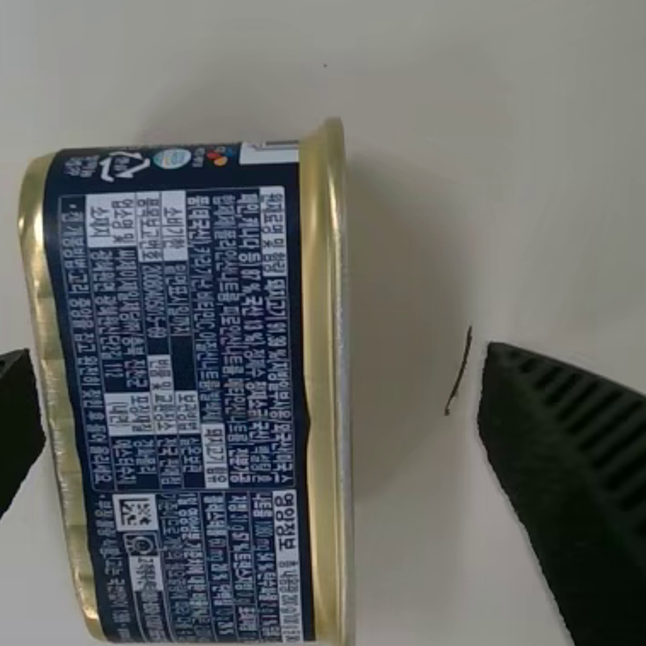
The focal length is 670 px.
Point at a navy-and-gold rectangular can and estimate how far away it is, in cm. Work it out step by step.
Location: (181, 461)
Edges: (180, 147), (192, 643)
Size in pixels = sqrt((192 - 180)^2 + (643 - 147)^2) = 496 px
Real size ≈ 8.8 cm
Distance from the camera = focal length * real size / size in pixels = 670 * 8.8 / 496 = 11.9 cm
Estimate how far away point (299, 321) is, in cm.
10.3
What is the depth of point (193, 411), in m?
0.108
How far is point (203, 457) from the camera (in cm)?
11.0
